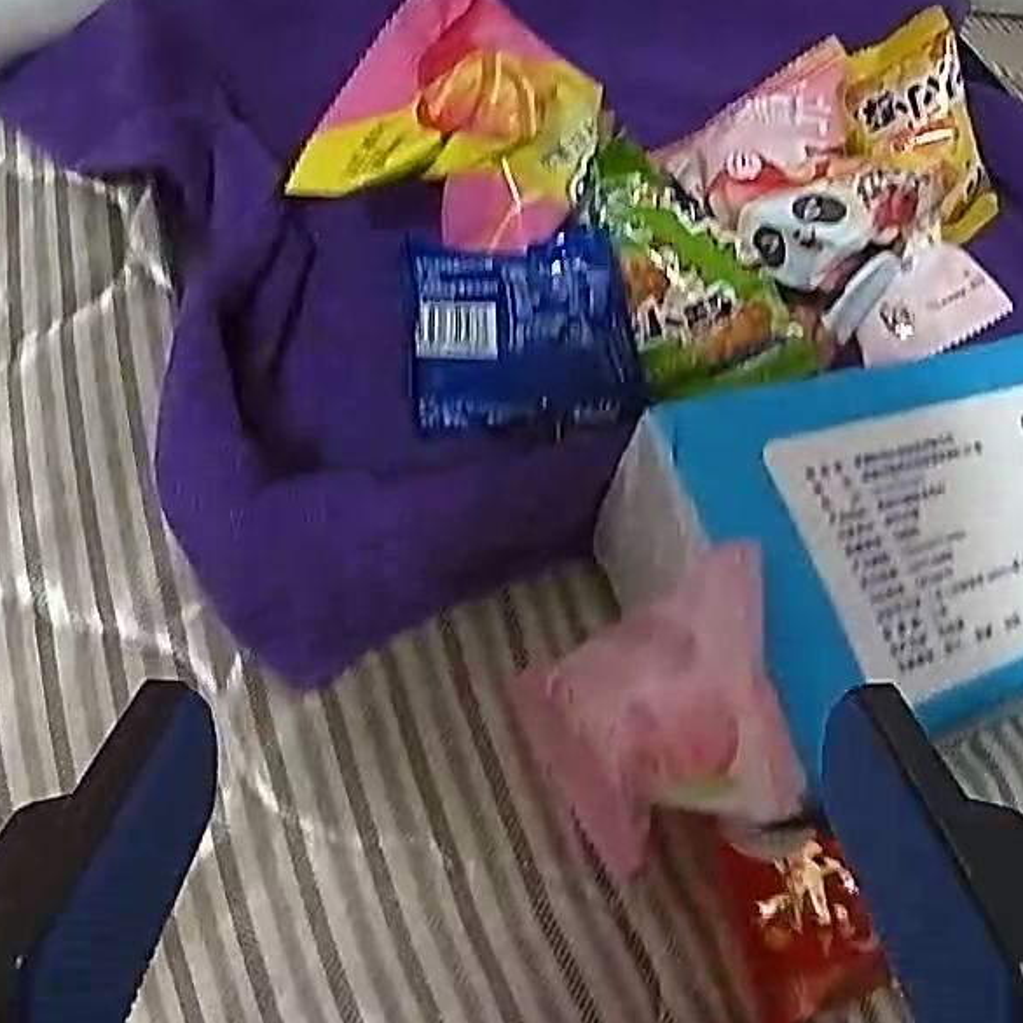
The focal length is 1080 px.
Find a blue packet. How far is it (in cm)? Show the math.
Pixel: (514, 329)
Edges: (410, 346), (627, 324)
Size in the image = √((627 − 410)² + (346 − 324)²) = 218 px
True size ≈ 5.5 cm
Depth = focal length × true size ÷ size in the image = 1080 × 5.5 ÷ 218 = 27.2 cm
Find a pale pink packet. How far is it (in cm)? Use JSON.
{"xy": [662, 713], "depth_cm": 19.9}
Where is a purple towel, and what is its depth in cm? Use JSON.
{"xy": [348, 433], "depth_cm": 27.1}
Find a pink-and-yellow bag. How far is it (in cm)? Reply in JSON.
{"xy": [453, 110], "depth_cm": 26.2}
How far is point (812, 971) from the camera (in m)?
0.203
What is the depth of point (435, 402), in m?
0.271
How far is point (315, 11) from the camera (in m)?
0.338
